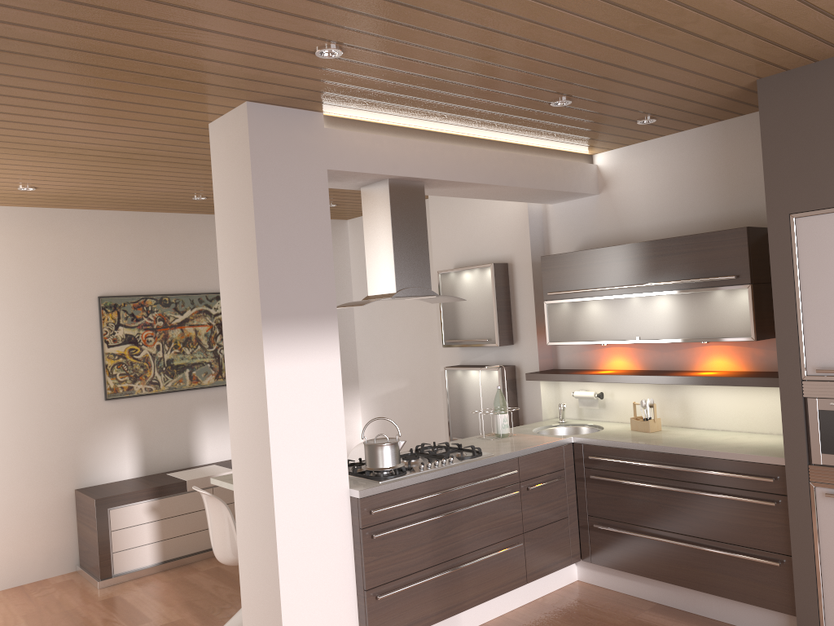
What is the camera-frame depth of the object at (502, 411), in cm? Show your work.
Edge pixels: (499, 385), (501, 437)
Actual size across the view ~ 32.9 cm
Size in the image = sqrt((501 - 499)**2 + (437 - 385)**2) = 52 px
Focal length ~ 720 px
Distance = focal length * actual size / size in the image = 720 * 32.9 / 52 = 455.5 cm
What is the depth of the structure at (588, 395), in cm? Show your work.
Edge pixels: (572, 394), (603, 395)
Actual size across the view ~ 21.4 cm
Size in the image = sqrt((603 - 572)**2 + (395 - 394)**2) = 31 px
Distance = focal length * actual size / size in the image = 720 * 21.4 / 31 = 497.0 cm
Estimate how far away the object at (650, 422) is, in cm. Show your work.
Edge pixels: (630, 419), (660, 419)
Actual size across the view ~ 18.9 cm
Size in the image = 660 - 630 = 30 px
Distance = focal length * actual size / size in the image = 720 * 18.9 / 30 = 453.6 cm
